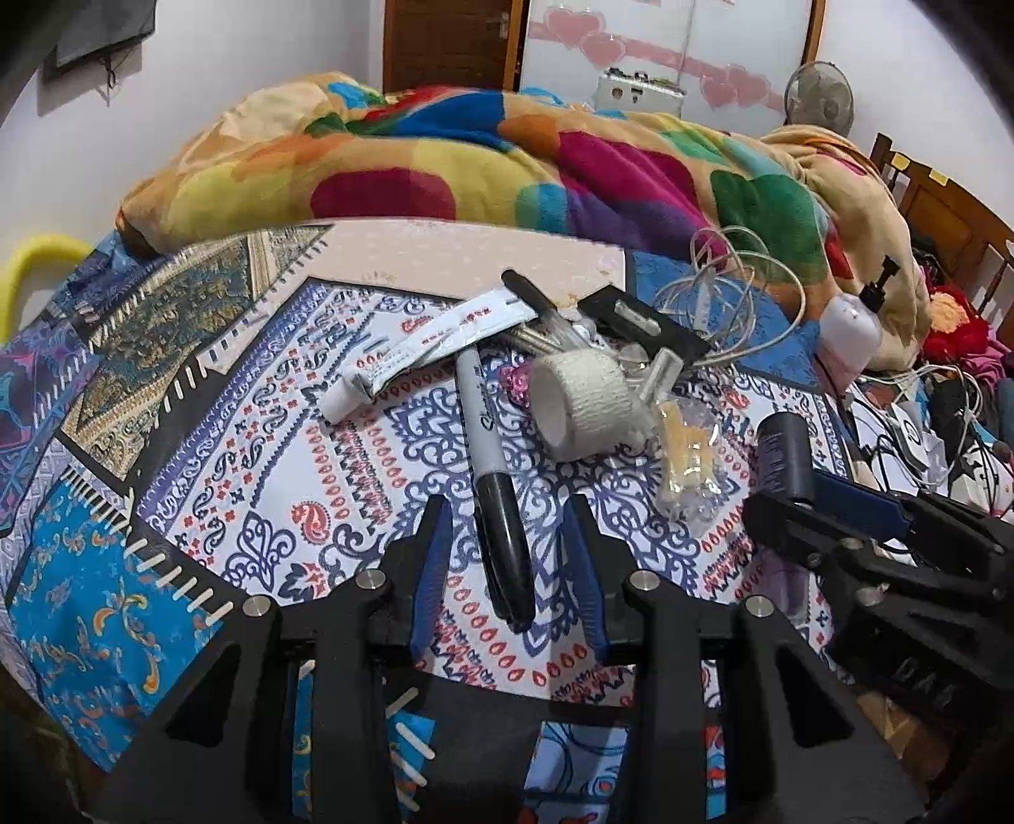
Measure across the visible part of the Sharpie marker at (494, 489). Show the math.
Physical size ~ 1.3 cm
Endpoints: (474, 494), (513, 486)
Size in the image = sqrt((513 - 474)**2 + (494 - 486)**2) = 40 px
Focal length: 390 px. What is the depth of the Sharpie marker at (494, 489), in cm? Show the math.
Distance from the camera = focal length * physical size / size in the image = 390 * 1.3 / 40 = 12.7 cm
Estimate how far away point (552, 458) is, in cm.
14.0
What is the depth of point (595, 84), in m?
1.341
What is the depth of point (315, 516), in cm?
12.1
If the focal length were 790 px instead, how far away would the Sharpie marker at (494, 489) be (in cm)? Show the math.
Distance from the camera = focal length * physical size / size in the image = 790 * 1.3 / 40 = 25.7 cm
